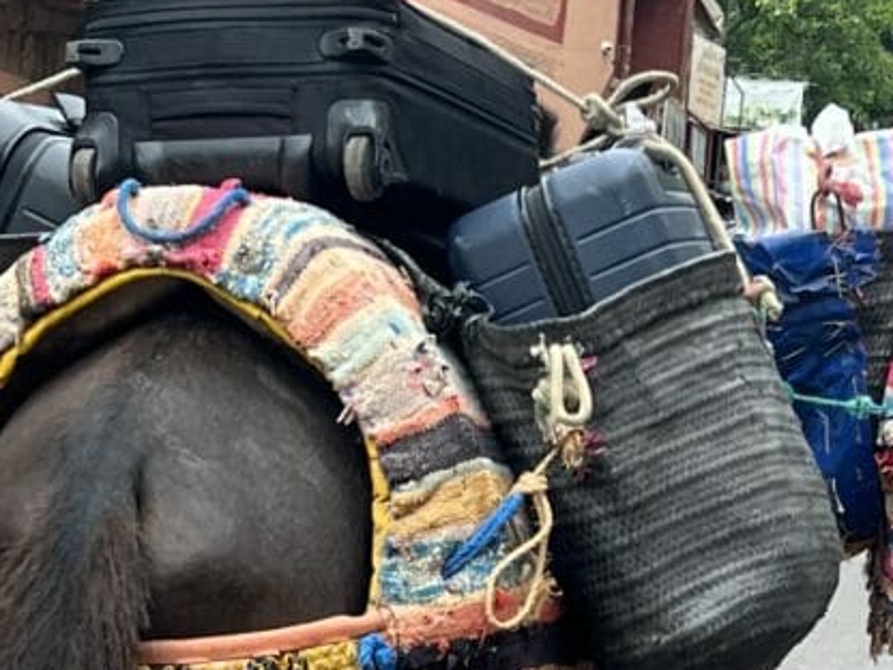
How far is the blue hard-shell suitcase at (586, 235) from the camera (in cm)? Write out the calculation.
Edge pixels: (458, 284), (689, 187)
Actual size ~ 33.0 cm
Size in the image = sqrt((689 - 458)**2 + (284 - 187)**2) = 251 px
Focal length ~ 2200 px
Depth = focal length * actual size / size in the image = 2200 * 33.0 / 251 = 289.2 cm
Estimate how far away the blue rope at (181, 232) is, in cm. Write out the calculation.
Edge pixels: (113, 203), (247, 204)
Actual size ~ 15.6 cm
Size in the image = sqrt((247 - 113)**2 + (204 - 203)**2) = 134 px
Depth = focal length * actual size / size in the image = 2200 * 15.6 / 134 = 256.1 cm
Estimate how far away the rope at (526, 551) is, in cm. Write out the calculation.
Edge pixels: (519, 475), (519, 628)
Actual size ~ 18.7 cm
Size in the image = 628 - 475 = 153 px
Depth = focal length * actual size / size in the image = 2200 * 18.7 / 153 = 268.9 cm
